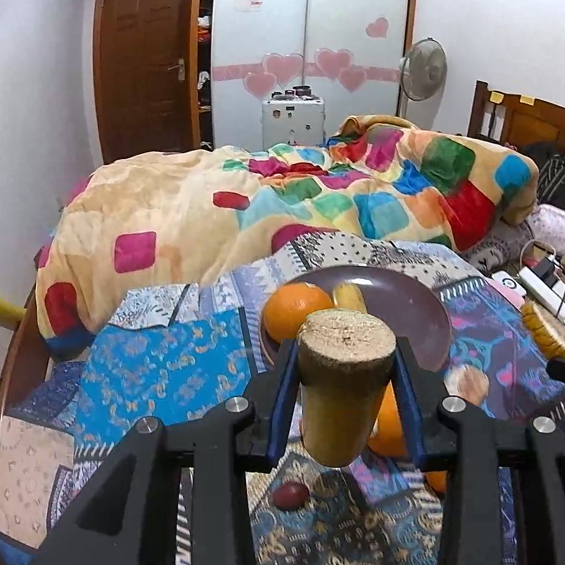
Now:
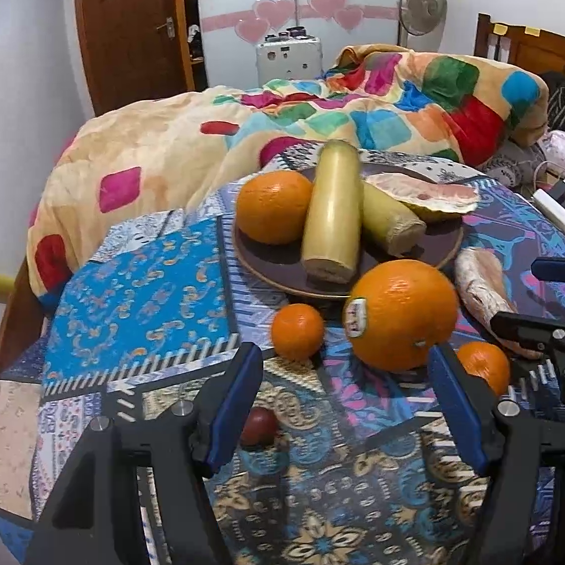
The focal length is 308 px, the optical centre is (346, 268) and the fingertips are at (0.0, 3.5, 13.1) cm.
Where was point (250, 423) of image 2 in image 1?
[286, 492]
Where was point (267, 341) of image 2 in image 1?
[294, 428]
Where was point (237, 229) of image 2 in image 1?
[263, 329]
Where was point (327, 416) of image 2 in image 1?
[343, 487]
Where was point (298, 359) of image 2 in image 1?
[320, 445]
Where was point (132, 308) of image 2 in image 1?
[168, 389]
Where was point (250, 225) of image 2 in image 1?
[275, 329]
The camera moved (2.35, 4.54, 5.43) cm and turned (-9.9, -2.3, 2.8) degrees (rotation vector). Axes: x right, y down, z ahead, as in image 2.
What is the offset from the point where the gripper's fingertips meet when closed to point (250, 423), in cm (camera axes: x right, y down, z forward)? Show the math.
Same point in image 1: (286, 492)
Lens distortion: noticeable, but triangulation still works here
With the camera's turn undone = (286, 492) rotated by (9.9, 2.3, -2.8) degrees = (313, 420)
Parallax in x = 313 - 250 = 63 px
Pixels from centre = 313 - 346 = -33 px
Depth = (focal length * move right - pixels from centre * move ahead) / parallax = (308 * 2.35 - (-33) * 5.43) / 63 = (723.8 - (-179.19)) / 63 = 902.99 / 63 = 14.3 cm
Right of the camera ~ -5.1 cm
Down from the camera ~ 8.2 cm
From the fingertips = (right, down, depth) - fingertips = (-5.1, 8.2, 14.3) - (0.0, 3.5, 13.1) = (-5.1, 4.7, 1.2) cm
Between the fingers? no
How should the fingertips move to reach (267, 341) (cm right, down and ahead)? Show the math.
Same point in image 1: (294, 428)
Lens distortion: noticeable, but triangulation still works here
With the camera's turn undone = (294, 428) rotated by (9.9, 2.3, -2.8) degrees = (316, 367)
Parallax in x = 316 - 267 = 49 px
Pixels from centre = 316 - 346 = -30 px
Depth = (focal length * move right - pixels from centre * move ahead) / parallax = (308 * 2.35 - (-30) * 5.43) / 49 = (723.8 - (-162.9)) / 49 = 886.7 / 49 = 18.1 cm
Right of the camera ~ -4.9 cm
Down from the camera ~ 4.5 cm
From the fingertips = (right, down, depth) - fingertips = (-4.9, 4.5, 18.1) - (0.0, 3.5, 13.1) = (-4.9, 1.0, 5.0) cm
Between the fingers? no
